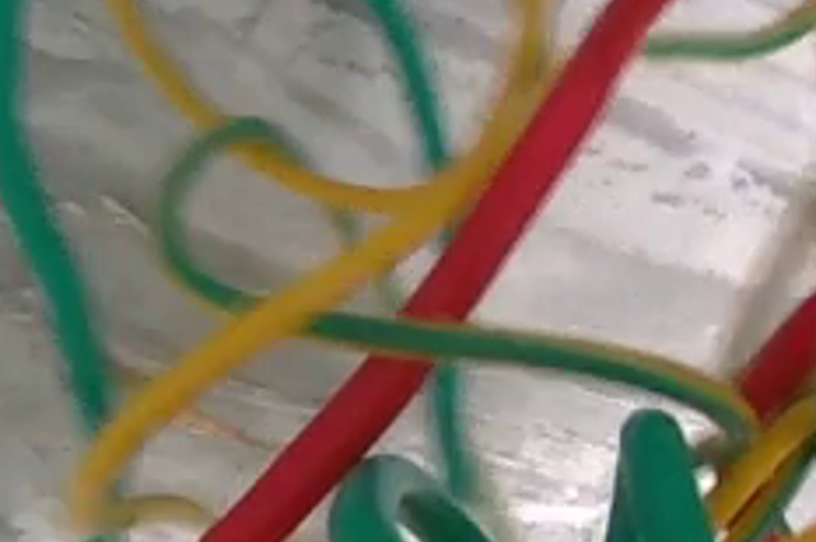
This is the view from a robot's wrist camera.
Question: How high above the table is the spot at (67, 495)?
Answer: It's 0.0cm up.

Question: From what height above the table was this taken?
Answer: It's 11.5cm up.

